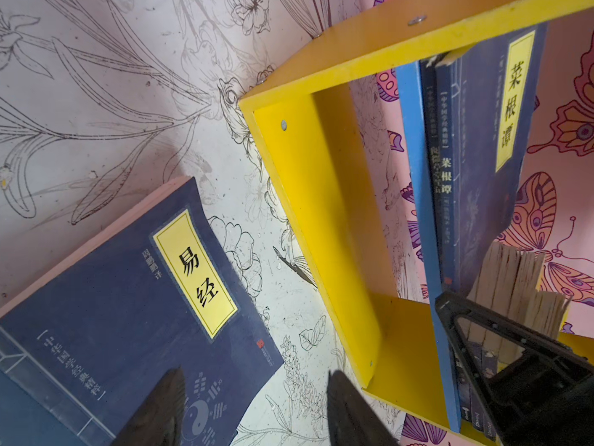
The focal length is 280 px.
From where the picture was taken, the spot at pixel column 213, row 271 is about 20.9 centimetres away.
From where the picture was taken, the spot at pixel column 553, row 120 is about 51.2 centimetres away.
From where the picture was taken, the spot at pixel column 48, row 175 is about 13.8 centimetres away.
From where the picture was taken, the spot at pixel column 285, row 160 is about 29.7 centimetres away.
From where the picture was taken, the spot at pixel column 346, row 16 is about 42.4 centimetres away.
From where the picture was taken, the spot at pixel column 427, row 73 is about 18.1 centimetres away.
